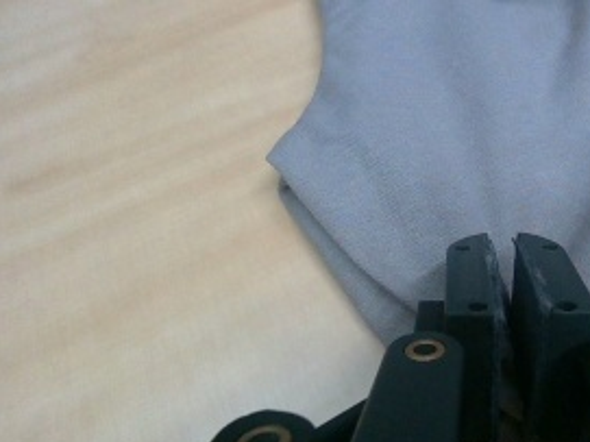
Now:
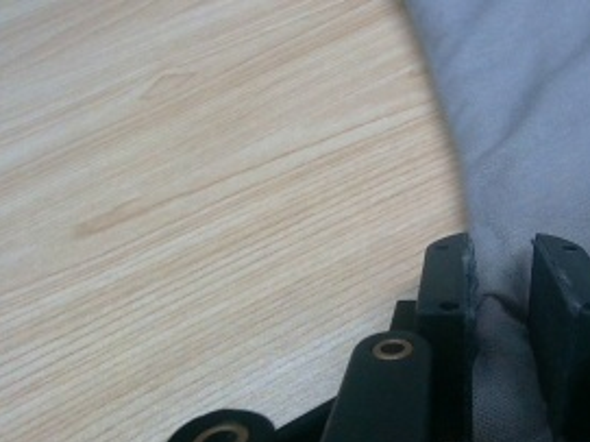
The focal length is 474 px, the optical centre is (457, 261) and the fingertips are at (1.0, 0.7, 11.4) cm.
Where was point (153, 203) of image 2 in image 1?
[92, 162]
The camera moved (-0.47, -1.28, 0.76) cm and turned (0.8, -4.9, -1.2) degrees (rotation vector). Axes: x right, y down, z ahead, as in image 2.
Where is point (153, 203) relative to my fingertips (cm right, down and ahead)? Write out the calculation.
Same point in image 1: (92, 162)
Lens distortion: small
Without the rotation = (92, 162) rotated by (-0.8, 4.9, 1.2) degrees = (156, 168)
Parallax in y = 168 - 203 = -35 px
Pixels from centre = 168 - 261 = -93 px
Depth = (focal length * move down - pixels from centre * move ahead) / parallax = (474 * (-1.28) - (-93) * 0.76) / (-35) = (-606.72 - (-70.68)) / (-35) = -536.04 / (-35) = 15.3 cm
Right of the camera = (x - centre x) * depth / focal length = (153 - 457) * 15.3 / 474 = -9.8 cm
Down from the camera = (y - centre y) * depth / focal length = (203 - 261) * 15.3 / 474 = -1.9 cm
From the fingertips = (right, down, depth) - fingertips = (-9.8, -1.9, 15.3) - (1.0, 0.7, 11.4) = (-10.8, -2.6, 3.9) cm
Between the fingers? no
